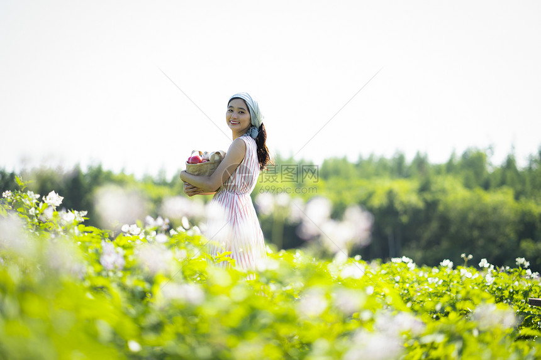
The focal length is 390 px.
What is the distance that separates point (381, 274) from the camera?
3701 mm

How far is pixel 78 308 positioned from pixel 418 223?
4416 centimetres

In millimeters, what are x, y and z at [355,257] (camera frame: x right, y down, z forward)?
(910, 833, 4145)

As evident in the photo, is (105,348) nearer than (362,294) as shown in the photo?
Yes

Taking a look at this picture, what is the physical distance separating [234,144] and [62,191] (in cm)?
3439

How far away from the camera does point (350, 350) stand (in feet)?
4.03

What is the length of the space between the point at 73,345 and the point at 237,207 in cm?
214

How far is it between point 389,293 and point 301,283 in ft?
1.37

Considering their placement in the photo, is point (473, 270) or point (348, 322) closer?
point (348, 322)

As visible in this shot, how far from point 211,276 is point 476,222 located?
126 ft

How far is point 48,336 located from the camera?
102 cm

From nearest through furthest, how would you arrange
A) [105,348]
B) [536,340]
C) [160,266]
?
[105,348]
[160,266]
[536,340]

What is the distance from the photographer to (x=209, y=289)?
4.70 feet

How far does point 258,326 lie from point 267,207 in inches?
111

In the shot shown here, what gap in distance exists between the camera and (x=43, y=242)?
159 centimetres

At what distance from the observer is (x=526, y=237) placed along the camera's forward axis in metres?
31.8

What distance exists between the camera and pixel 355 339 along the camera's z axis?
4.59ft

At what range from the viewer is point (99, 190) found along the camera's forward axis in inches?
1608

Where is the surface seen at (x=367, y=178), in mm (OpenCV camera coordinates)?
(18325, -237, 73188)

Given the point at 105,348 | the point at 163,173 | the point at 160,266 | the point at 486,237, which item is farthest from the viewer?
the point at 163,173

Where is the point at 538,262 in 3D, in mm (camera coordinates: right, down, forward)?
(16398, 5049, 23781)

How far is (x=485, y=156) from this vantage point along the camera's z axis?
56.9 meters

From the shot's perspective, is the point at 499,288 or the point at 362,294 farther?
the point at 499,288
